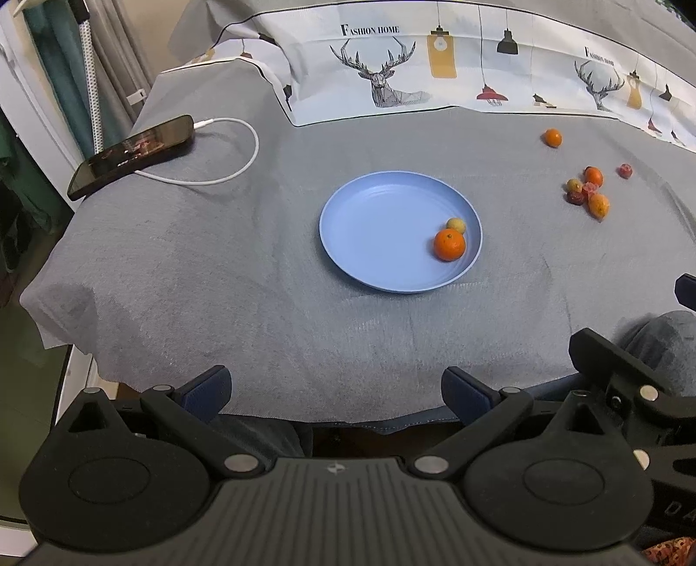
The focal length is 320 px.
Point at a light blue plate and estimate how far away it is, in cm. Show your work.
Location: (380, 223)
Edge pixels: (319, 232), (482, 232)
Size in pixels = 482 − 319 = 163 px
Real size ≈ 20.1 cm
Distance from the camera = focal length × real size ÷ size in pixels = 320 × 20.1 ÷ 163 = 39.5 cm
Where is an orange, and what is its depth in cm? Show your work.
Location: (448, 244)
Edge pixels: (449, 228), (449, 261)
Size in pixels = 261 − 228 = 33 px
Real size ≈ 3.8 cm
Distance from the camera = focal length × real size ÷ size in pixels = 320 × 3.8 ÷ 33 = 36.8 cm
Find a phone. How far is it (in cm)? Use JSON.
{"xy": [168, 140], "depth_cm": 28.6}
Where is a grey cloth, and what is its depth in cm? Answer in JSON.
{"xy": [168, 281], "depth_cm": 24.3}
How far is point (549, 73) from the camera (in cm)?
53.9
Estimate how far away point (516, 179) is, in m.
0.443
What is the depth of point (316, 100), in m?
0.597
